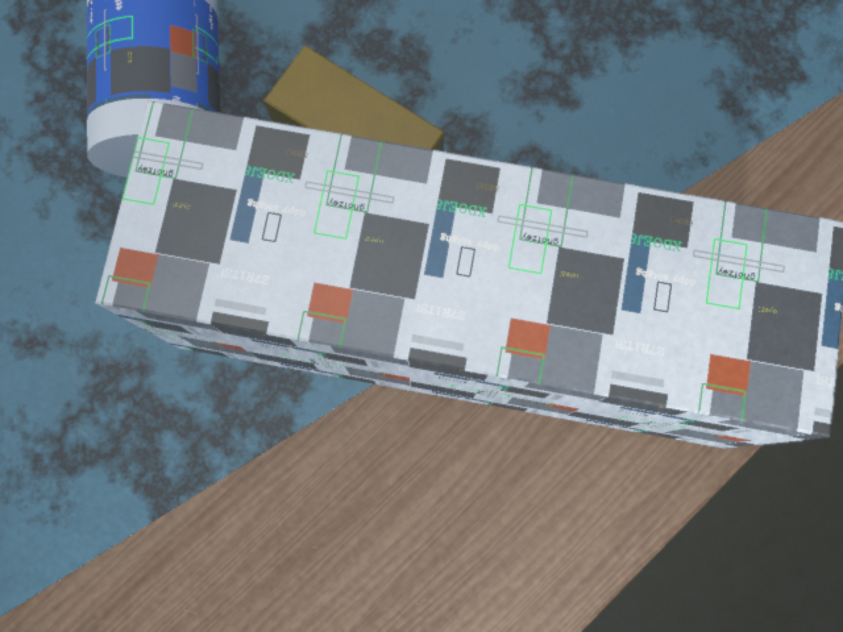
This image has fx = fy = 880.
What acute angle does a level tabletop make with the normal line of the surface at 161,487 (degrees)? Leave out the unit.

90

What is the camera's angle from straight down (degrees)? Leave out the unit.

11

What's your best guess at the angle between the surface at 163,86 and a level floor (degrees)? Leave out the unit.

24

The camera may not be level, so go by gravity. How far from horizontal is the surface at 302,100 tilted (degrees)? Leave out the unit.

0

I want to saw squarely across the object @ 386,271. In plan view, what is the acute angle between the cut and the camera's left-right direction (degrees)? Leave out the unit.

80

